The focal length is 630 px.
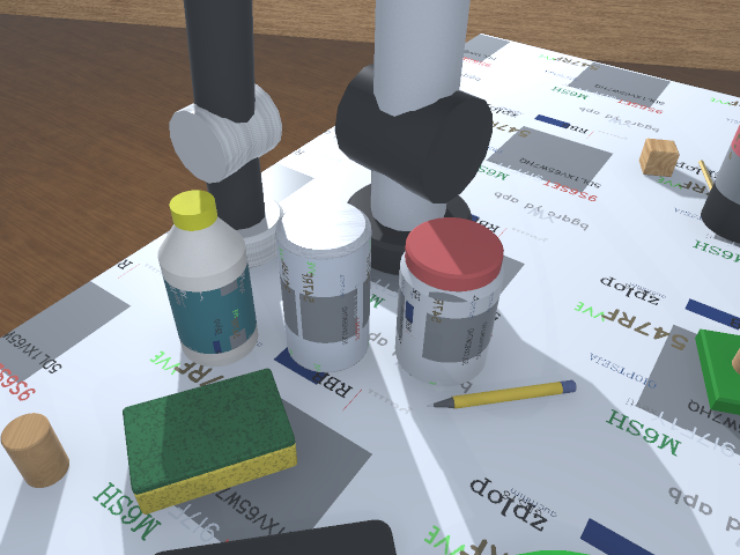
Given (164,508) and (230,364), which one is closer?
(164,508)

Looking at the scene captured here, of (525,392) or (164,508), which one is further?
(525,392)

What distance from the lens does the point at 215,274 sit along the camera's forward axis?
43.3cm

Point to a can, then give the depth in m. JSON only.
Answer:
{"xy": [325, 283], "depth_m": 0.422}

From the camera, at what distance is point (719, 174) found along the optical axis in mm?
620

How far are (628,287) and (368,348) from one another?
24.8 centimetres

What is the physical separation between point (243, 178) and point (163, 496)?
0.867 ft

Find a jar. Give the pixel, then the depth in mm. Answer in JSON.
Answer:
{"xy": [448, 300], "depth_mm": 415}

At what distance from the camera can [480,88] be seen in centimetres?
87.9

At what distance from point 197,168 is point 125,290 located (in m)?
0.13

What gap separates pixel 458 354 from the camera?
0.45m

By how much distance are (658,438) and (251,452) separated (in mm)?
285

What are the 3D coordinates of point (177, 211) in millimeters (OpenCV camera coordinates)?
(-128, -44, 418)

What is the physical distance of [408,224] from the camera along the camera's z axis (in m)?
0.56

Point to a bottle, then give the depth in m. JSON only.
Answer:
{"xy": [207, 282], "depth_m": 0.434}

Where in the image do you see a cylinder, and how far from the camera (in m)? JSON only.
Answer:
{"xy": [35, 450], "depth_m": 0.387}

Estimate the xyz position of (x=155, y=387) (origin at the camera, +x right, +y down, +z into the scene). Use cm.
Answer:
(-16.2, 8.3, 47.4)

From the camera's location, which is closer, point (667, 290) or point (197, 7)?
point (197, 7)

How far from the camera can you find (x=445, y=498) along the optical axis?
41.0cm

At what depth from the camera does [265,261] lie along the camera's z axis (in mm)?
580

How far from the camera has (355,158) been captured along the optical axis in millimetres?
555
